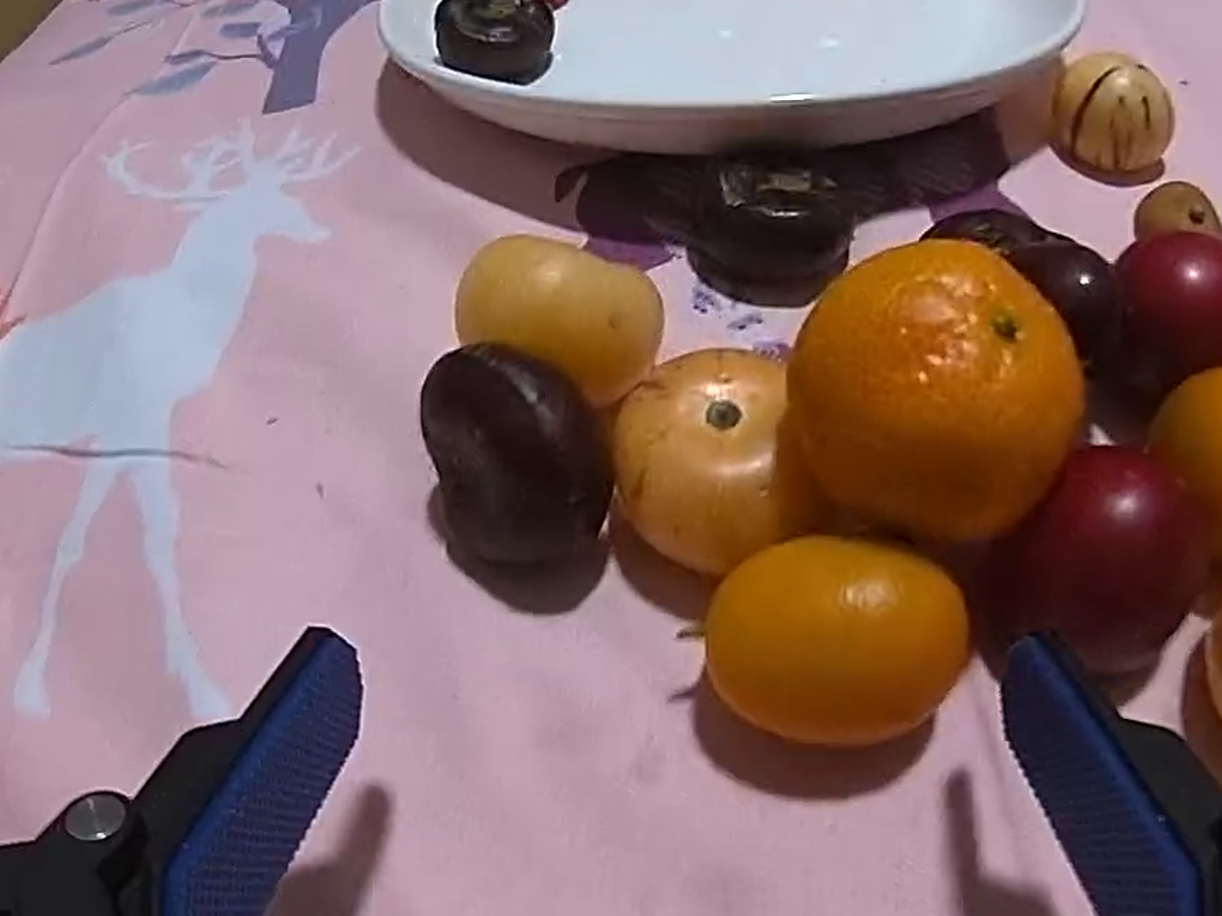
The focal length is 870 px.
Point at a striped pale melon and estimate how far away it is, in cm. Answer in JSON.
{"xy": [1111, 114], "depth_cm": 22.7}
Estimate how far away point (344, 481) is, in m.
0.180
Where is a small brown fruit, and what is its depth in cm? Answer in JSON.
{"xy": [1179, 209], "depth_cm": 19.2}
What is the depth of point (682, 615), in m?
0.156
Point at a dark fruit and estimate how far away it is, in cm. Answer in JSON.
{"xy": [495, 33], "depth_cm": 26.6}
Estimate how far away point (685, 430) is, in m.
0.149
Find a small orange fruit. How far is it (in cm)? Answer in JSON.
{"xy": [836, 639], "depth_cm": 11.9}
